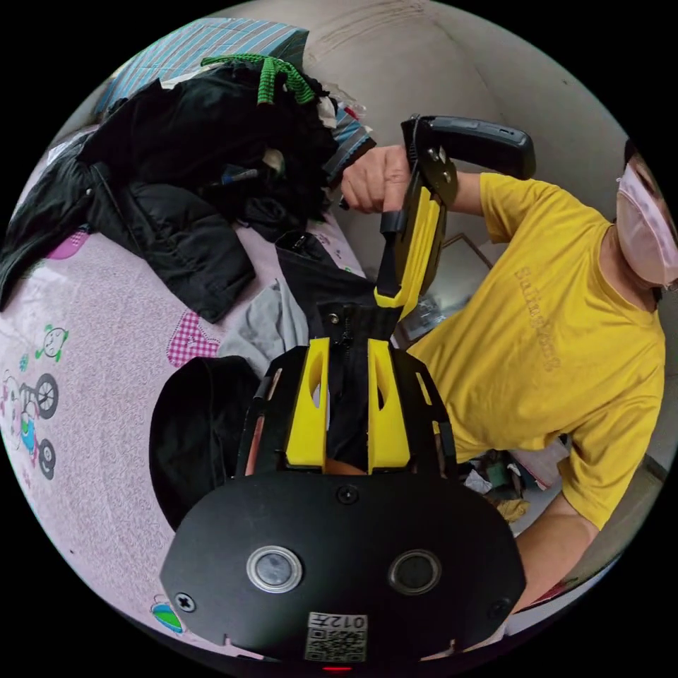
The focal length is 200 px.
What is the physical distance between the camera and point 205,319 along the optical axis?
26.0 cm

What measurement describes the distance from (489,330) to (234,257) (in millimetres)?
484

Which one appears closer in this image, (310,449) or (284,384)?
(310,449)

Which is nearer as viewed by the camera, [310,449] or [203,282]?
[310,449]

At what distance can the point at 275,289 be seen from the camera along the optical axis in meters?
0.36

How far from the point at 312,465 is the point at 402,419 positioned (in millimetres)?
39

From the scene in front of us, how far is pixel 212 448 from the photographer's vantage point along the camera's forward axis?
0.561 ft

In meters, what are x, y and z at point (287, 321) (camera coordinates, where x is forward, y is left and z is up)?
(0.329, 0.094, 0.038)

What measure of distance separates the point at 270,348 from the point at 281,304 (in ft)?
0.32

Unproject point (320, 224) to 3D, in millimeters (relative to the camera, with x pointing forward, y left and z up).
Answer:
(836, 102, 564)

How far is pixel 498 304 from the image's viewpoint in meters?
0.28

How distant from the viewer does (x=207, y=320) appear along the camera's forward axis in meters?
0.26

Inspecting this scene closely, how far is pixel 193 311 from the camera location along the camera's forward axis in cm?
25.2

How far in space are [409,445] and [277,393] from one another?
0.06 metres

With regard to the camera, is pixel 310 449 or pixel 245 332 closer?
pixel 310 449

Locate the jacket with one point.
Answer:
(339,296)

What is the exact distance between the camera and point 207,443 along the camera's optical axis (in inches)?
6.84

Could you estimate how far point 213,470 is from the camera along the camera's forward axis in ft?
0.53
